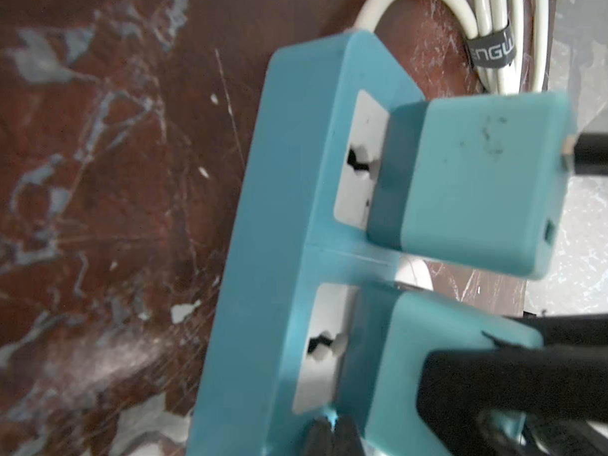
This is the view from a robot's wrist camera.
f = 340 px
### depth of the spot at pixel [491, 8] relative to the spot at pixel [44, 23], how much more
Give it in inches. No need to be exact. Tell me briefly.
It's 4in deeper.

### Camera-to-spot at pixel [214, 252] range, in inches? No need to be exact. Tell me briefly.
Depth: 4in.

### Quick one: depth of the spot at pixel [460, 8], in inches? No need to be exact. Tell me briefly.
Close to 7in.

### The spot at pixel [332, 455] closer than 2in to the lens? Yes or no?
no

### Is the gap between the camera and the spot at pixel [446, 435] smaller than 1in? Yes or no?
no

